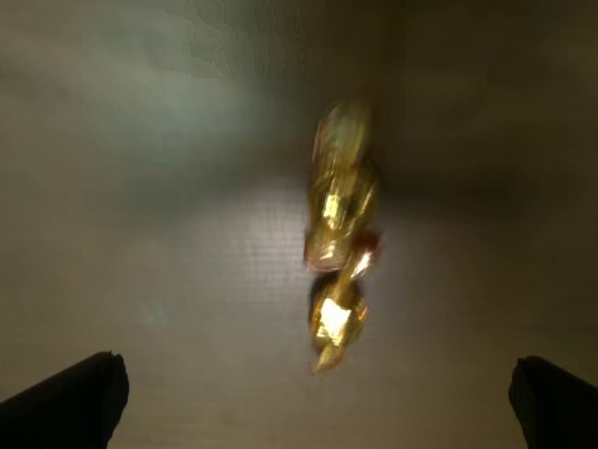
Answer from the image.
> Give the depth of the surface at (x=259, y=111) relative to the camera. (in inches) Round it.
5 in
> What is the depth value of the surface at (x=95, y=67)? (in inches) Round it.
5 in
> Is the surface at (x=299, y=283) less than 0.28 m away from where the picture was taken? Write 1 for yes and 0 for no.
1
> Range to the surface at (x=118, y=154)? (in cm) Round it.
14 cm
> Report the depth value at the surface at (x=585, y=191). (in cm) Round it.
14 cm
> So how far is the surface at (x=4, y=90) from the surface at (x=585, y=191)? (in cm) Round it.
20 cm
